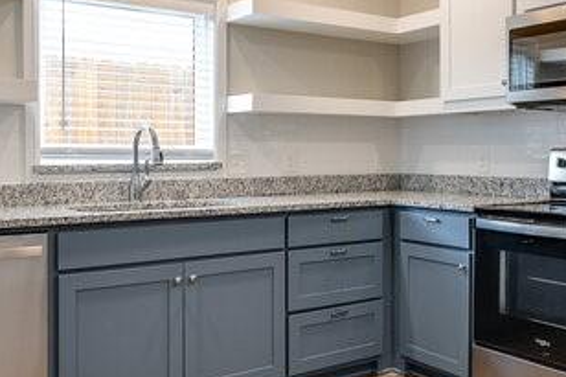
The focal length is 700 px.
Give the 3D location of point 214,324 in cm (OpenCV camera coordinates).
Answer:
(-29, 59, 311)

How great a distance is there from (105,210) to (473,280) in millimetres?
1671

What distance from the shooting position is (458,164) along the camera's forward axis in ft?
13.3

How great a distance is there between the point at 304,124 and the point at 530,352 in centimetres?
183

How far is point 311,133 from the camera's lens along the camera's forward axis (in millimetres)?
4109

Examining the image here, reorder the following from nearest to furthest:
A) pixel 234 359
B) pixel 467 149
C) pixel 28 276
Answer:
pixel 28 276
pixel 234 359
pixel 467 149

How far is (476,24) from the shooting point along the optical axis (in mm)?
3424

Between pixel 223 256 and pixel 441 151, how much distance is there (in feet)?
5.54

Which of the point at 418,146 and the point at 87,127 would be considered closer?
the point at 87,127

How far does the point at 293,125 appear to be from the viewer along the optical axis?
13.2 feet

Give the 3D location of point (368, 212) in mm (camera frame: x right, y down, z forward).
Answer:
(440, 121, 3563)

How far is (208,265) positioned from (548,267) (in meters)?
1.43

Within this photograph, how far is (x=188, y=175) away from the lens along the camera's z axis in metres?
3.67

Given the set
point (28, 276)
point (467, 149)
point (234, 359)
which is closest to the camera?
point (28, 276)

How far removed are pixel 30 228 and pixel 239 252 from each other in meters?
0.89

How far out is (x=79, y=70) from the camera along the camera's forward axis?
11.2ft

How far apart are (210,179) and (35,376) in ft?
4.52

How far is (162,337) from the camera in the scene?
2.98 m

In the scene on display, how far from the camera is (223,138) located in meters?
3.79

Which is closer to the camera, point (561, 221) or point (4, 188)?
point (561, 221)

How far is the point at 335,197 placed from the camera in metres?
3.80

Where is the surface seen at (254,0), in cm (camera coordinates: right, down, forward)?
(-14, -95, 354)
